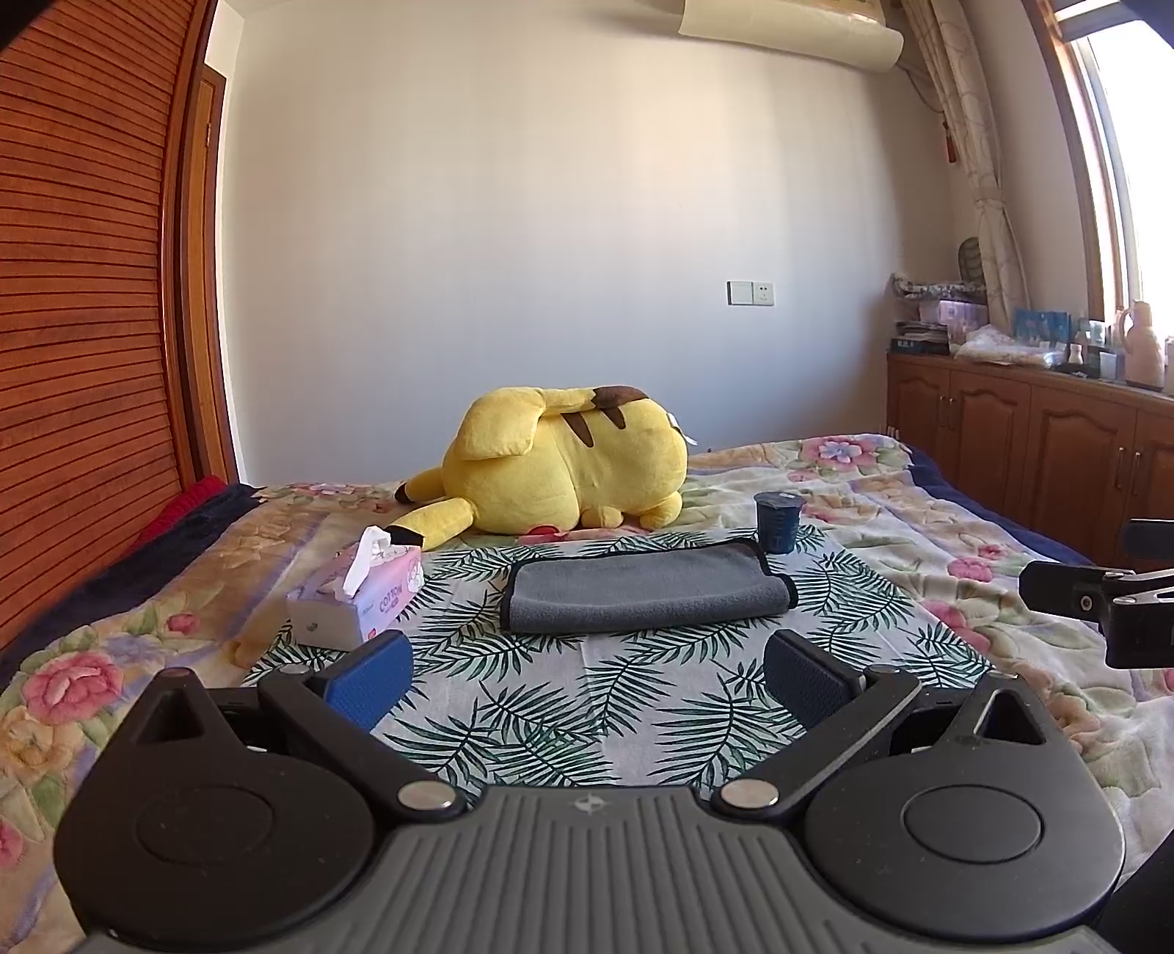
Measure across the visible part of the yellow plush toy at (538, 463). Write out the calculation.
Actual span ≈ 20.9 cm
Edges: (532, 388), (544, 526)
Apparent span = sqrt((544 - 532)^2 + (526 - 388)^2) = 139 px
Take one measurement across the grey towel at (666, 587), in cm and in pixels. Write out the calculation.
Actual span ≈ 27.9 cm
Edges: (501, 603), (785, 576)
Apparent span = sqrt((785 - 501)^2 + (603 - 576)^2) = 285 px
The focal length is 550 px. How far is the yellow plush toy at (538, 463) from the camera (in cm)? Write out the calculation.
Depth = focal length * actual span / apparent span = 550 * 20.9 / 139 = 82.7 cm
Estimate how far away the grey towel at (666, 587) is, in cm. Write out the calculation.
Depth = focal length * actual span / apparent span = 550 * 27.9 / 285 = 53.8 cm
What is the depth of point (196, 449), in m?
0.801
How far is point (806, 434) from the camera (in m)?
1.869
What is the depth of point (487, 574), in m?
0.628
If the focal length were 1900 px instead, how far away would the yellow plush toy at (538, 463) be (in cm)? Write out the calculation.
Depth = focal length * actual span / apparent span = 1900 * 20.9 / 139 = 285.7 cm
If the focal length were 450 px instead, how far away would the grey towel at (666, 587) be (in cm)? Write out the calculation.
Depth = focal length * actual span / apparent span = 450 * 27.9 / 285 = 44.1 cm
